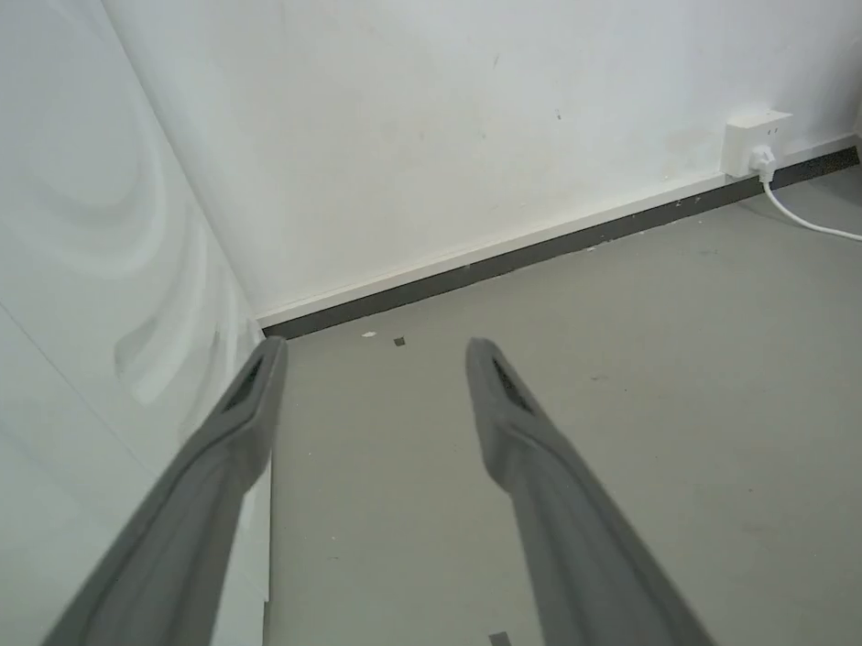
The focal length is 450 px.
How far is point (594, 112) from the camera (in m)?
0.705
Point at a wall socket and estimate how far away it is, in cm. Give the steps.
Pixel: (755, 131)
Endpoints: (725, 138), (783, 148)
Apparent span = √((783 - 725)² + (148 - 138)²) = 59 px
Actual span ≈ 9.6 cm
Distance = focal length · actual span / apparent span = 450 · 9.6 / 59 = 73.2 cm
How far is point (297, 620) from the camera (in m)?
0.458
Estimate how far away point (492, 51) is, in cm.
63.2
